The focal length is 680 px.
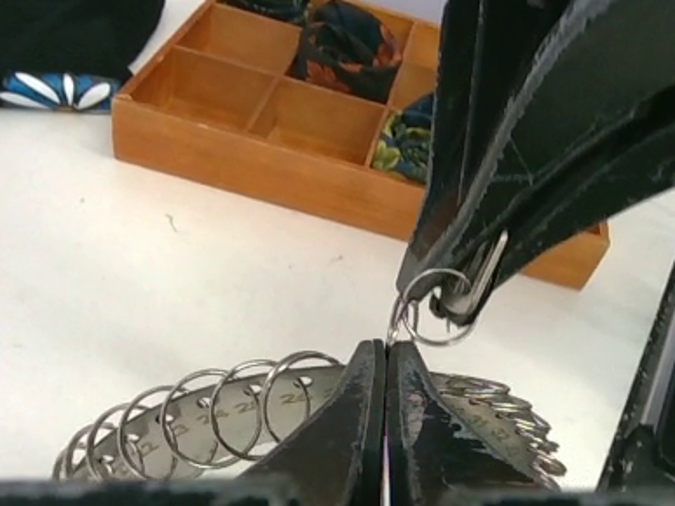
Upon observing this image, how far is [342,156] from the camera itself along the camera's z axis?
531 mm

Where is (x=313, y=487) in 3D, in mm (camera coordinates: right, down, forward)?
(-3, 26, 75)

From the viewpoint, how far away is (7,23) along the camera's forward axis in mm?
539

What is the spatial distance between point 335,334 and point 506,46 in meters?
0.28

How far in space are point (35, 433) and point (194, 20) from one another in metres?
0.35

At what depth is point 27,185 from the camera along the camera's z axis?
45.5 cm

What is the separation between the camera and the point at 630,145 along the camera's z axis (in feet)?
0.38

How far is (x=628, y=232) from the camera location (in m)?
0.54

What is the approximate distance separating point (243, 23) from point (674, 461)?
0.46m

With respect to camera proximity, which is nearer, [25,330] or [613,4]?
[613,4]

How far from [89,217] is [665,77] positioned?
40.4 cm

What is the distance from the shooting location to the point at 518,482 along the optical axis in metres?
0.08

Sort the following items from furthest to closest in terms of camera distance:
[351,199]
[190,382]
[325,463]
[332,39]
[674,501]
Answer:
[332,39], [351,199], [190,382], [325,463], [674,501]

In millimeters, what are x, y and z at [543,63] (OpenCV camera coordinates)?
(32, -30, 105)

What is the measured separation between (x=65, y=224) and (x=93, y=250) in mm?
29

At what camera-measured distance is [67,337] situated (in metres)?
0.38

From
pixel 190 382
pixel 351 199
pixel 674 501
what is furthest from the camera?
pixel 351 199

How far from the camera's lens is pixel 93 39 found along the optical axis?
1.754ft

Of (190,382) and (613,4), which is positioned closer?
(613,4)

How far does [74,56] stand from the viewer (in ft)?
1.69

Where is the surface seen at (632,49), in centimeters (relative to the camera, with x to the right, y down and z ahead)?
(4.1, -2.8, 9.2)

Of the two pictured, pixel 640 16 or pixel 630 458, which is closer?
pixel 640 16

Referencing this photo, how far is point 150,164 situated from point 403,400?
41.2 cm
